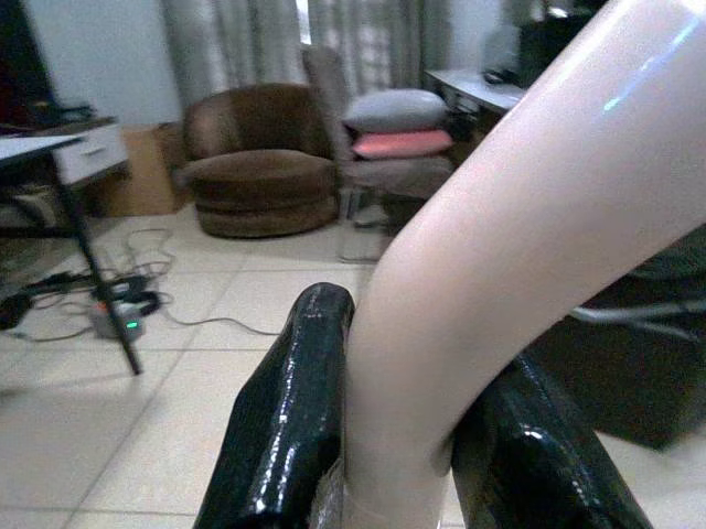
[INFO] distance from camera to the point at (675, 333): 0.820 metres
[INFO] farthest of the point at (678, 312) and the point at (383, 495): the point at (678, 312)
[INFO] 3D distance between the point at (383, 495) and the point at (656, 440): 1.061 metres
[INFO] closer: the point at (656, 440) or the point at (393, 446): the point at (393, 446)
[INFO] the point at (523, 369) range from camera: 0.065 metres
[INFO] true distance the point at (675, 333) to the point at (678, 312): 0.045 metres
